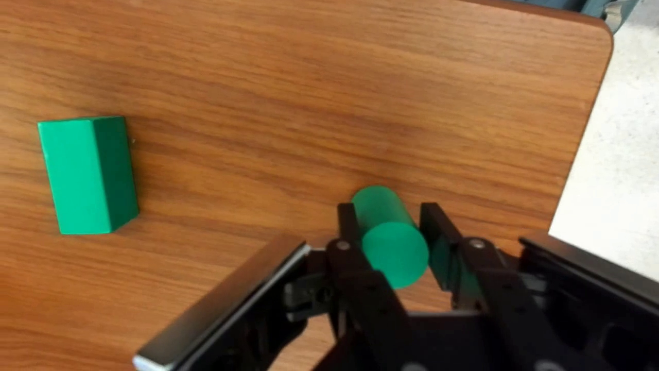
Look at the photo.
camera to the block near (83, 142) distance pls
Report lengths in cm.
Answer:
18.7 cm.
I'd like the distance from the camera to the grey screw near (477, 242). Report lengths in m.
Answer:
0.129 m.
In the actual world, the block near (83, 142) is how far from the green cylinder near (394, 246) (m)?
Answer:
0.159 m.
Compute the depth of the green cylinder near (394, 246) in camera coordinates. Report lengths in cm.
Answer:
15.1 cm.
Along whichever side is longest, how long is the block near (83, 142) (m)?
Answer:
0.060 m.
